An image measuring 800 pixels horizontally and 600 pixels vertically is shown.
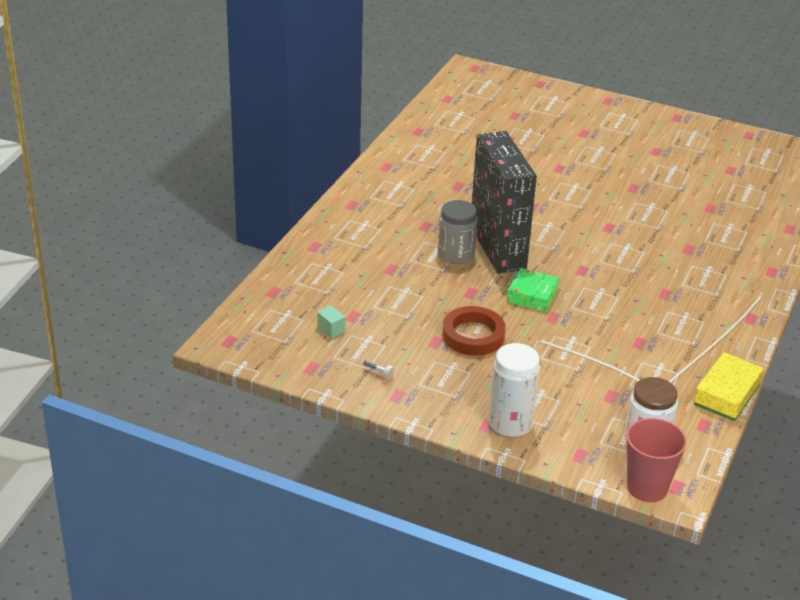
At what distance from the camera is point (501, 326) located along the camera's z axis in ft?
8.327

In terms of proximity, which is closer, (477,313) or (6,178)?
(477,313)

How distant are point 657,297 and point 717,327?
12.8 cm

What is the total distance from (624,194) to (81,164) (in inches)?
81.31

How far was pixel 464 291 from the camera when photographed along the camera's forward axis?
265.6 cm

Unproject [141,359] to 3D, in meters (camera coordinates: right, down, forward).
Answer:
(-0.657, 0.151, 3.694)

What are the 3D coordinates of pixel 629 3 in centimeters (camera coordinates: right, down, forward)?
(85.9, -110.9, 543.8)

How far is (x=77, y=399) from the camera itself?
11.693ft

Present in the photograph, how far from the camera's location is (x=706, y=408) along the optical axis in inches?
94.98

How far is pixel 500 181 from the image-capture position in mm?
2606

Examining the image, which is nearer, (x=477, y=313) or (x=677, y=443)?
(x=677, y=443)

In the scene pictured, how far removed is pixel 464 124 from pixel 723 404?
1008mm

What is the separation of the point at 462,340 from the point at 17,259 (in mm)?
1068

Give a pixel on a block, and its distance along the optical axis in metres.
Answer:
(331,321), 2.519 metres

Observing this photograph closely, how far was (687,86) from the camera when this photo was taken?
16.202 feet

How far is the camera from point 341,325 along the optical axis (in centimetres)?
253.6

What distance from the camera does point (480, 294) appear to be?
2650 millimetres

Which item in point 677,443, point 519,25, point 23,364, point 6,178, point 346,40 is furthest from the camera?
point 519,25
